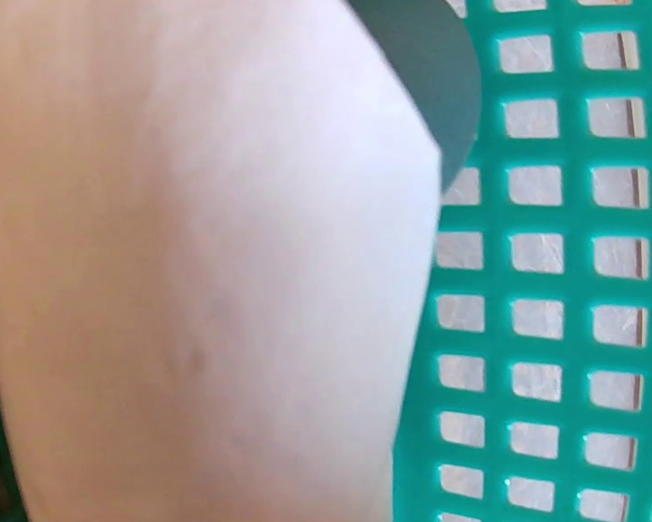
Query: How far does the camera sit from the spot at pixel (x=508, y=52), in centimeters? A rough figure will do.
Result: Approximately 9 cm
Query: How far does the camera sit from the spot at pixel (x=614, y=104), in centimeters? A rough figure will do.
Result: Approximately 8 cm
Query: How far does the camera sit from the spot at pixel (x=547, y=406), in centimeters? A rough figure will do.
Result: Approximately 10 cm
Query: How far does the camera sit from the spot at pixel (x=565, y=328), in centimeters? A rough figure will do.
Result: Approximately 9 cm
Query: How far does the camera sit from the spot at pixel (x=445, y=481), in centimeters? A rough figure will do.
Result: Approximately 11 cm
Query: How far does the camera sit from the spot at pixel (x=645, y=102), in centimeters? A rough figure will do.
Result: Approximately 8 cm
